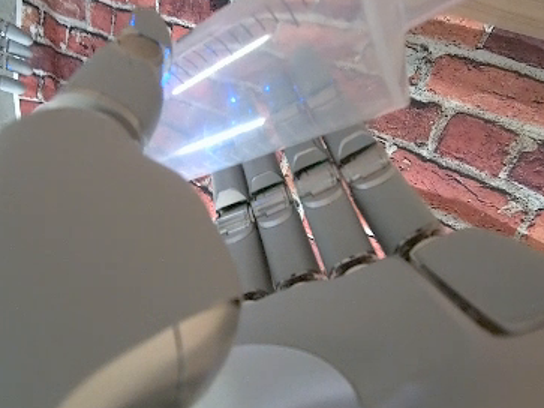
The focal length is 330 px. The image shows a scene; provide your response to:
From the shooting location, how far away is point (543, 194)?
44.5 cm

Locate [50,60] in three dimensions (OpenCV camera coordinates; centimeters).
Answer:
(-57.6, -34.1, 83.2)

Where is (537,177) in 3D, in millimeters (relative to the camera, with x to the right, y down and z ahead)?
(338, -31, 447)

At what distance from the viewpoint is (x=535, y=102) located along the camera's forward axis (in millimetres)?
451

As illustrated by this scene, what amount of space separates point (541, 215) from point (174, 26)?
71.5 centimetres

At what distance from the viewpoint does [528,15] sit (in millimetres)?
413

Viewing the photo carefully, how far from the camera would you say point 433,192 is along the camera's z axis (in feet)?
1.62

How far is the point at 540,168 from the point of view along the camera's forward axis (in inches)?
17.57

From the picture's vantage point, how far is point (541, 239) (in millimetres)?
445

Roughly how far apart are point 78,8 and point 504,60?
0.90 m

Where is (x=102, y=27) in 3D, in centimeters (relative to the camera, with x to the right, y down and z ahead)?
(-41.1, -39.2, 78.6)

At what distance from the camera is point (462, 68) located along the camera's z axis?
48.4 centimetres

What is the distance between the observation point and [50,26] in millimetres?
824

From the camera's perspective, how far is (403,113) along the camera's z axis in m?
0.51
